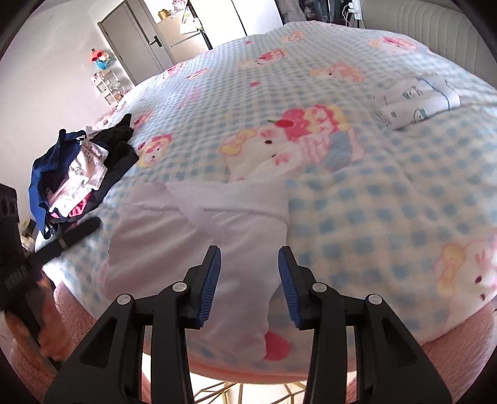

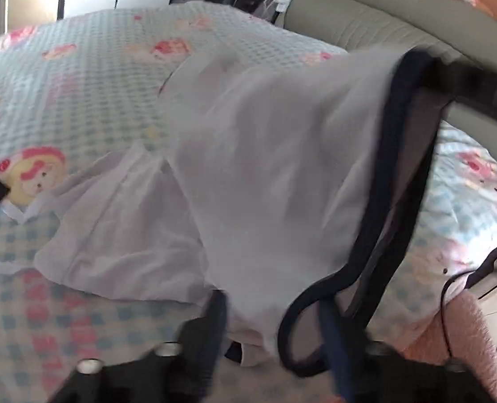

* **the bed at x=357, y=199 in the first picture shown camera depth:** 6.2 inches
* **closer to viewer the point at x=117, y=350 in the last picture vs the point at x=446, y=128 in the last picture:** the point at x=117, y=350 in the last picture
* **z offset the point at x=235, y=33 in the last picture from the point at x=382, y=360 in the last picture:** 32.9 inches
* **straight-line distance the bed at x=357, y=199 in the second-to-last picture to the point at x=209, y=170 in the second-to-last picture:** 8.0 inches
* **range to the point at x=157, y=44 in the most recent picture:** 29.2 inches
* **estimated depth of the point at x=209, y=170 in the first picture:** 10.9 inches
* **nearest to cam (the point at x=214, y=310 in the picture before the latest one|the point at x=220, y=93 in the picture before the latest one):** the point at x=214, y=310 in the picture before the latest one
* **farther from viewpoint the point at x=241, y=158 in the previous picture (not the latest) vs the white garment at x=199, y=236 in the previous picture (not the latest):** the point at x=241, y=158 in the previous picture (not the latest)
